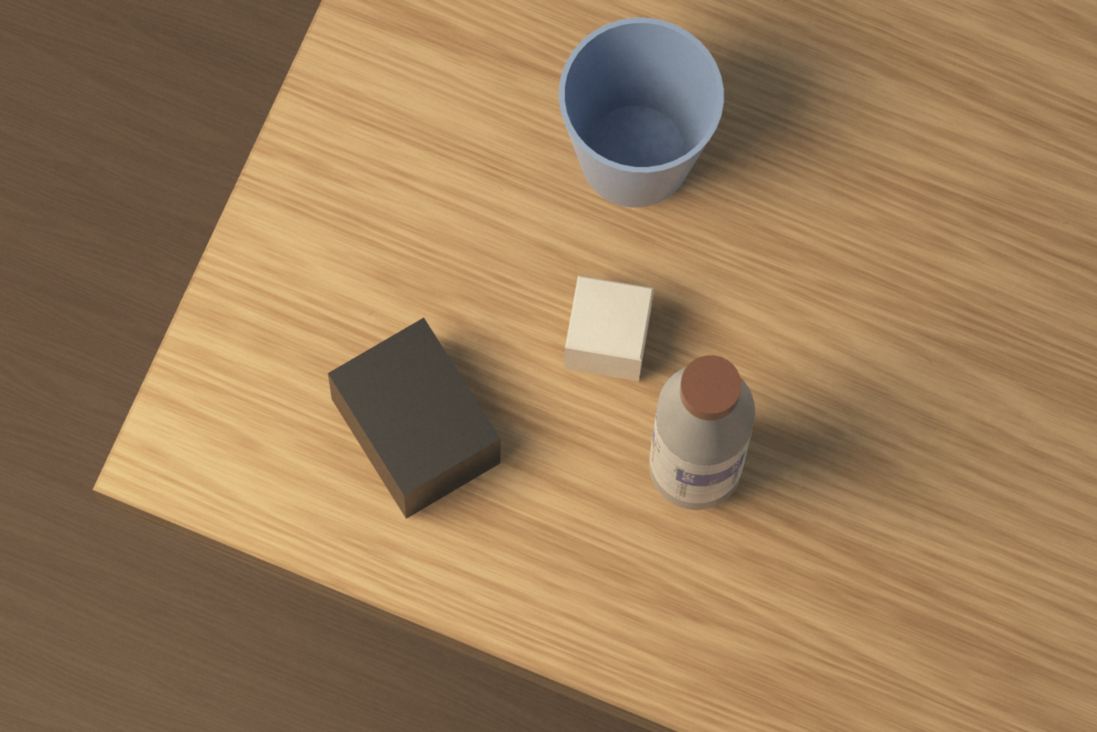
What's the depth to the bottle at (x=701, y=434), in m?

1.92m

Looking at this photo, what's the depth of the cube at (x=608, y=328), in m?

2.03m

the camera and the cup at (x=639, y=108) less than 4.8m apart? Reply YES or NO.

YES

Find the distance between pixel (x=842, y=437) and the camera. [m]

2.05m

